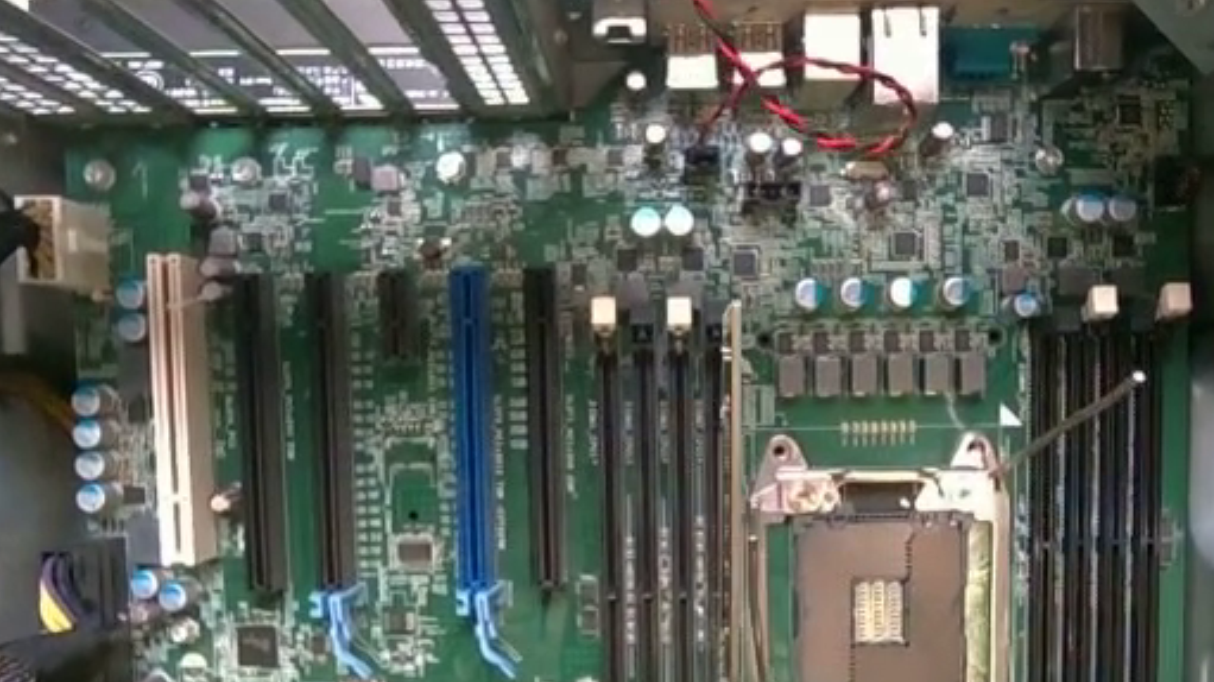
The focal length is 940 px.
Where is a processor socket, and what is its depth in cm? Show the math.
Location: (880, 604)
Endpoints: (791, 616), (1010, 607)
Span in the image = sqrt((1010 - 791)^2 + (616 - 607)^2) = 219 px
Physical span ≈ 6.5 cm
Depth = focal length * physical span / span in the image = 940 * 6.5 / 219 = 27.9 cm
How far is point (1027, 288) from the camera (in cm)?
27.2
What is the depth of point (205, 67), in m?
0.226
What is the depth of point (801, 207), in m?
0.271
